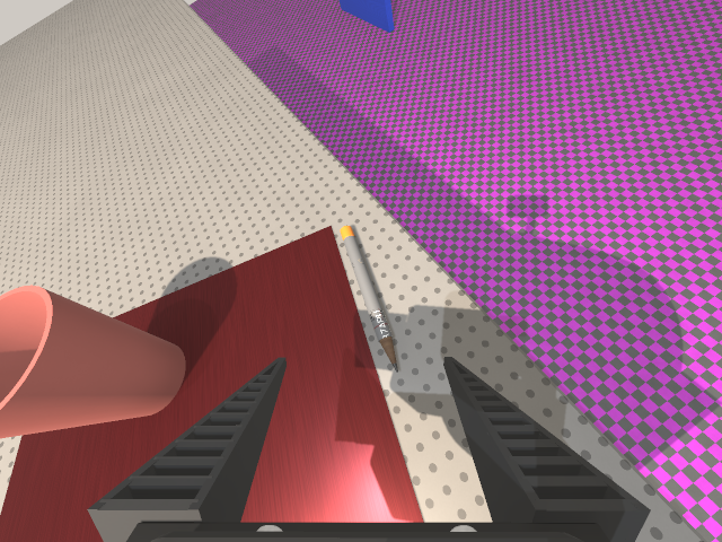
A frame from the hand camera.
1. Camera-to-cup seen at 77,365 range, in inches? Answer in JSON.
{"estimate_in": 5.1}
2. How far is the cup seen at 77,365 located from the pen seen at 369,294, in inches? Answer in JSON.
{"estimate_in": 5.7}
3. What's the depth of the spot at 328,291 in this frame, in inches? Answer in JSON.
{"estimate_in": 7.6}
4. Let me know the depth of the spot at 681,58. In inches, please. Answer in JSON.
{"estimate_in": 46.5}
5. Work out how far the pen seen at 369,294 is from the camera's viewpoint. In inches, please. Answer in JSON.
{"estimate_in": 6.9}
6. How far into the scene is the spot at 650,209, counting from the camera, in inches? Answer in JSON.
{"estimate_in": 37.5}
